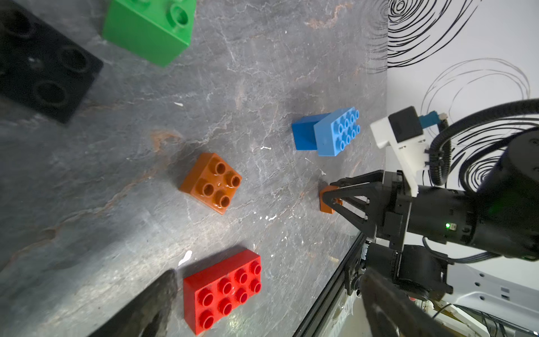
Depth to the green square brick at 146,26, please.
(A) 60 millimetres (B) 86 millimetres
(B)
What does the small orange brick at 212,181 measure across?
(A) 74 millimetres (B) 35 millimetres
(B)
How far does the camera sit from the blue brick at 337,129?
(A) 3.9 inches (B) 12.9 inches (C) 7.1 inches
(C)
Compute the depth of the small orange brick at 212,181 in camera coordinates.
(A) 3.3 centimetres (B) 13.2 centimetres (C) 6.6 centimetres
(B)
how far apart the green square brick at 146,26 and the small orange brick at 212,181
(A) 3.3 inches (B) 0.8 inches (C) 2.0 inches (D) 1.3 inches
(A)
